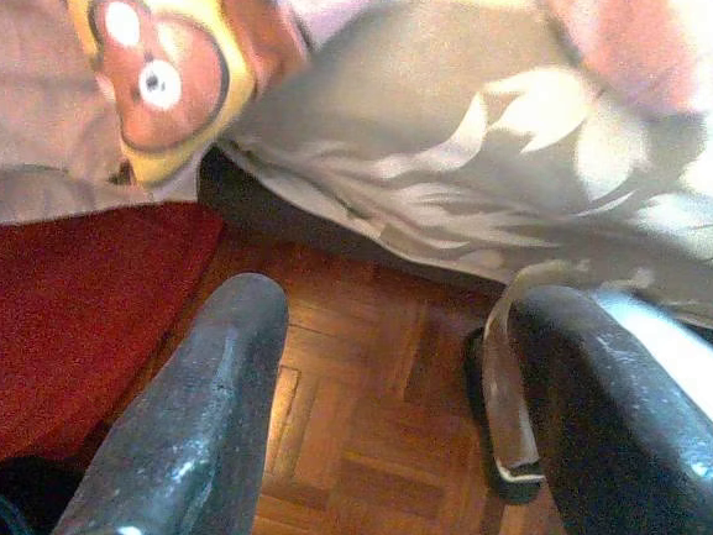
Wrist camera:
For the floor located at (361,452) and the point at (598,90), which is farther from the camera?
The floor located at (361,452)
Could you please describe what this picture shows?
Two dark gripper fingers reach over a wooden parquet floor beside patterned fabric, a red cloth-like surface and what looks like a dark shoe or slipper.
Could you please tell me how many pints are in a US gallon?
There are eight US pints in a US gallon.
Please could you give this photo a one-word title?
Bedside
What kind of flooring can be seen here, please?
It is a brown wooden parquet floor.
